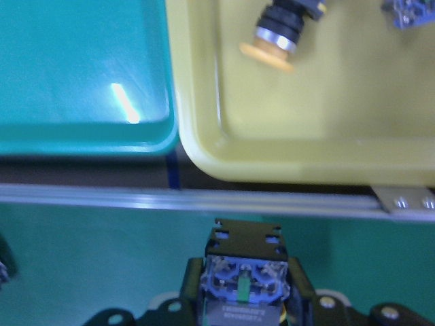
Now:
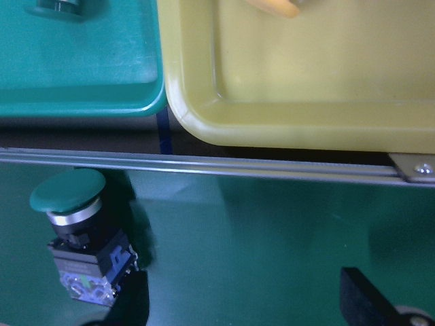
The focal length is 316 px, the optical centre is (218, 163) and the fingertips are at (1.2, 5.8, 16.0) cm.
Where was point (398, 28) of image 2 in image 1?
[375, 80]
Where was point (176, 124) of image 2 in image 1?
[185, 160]
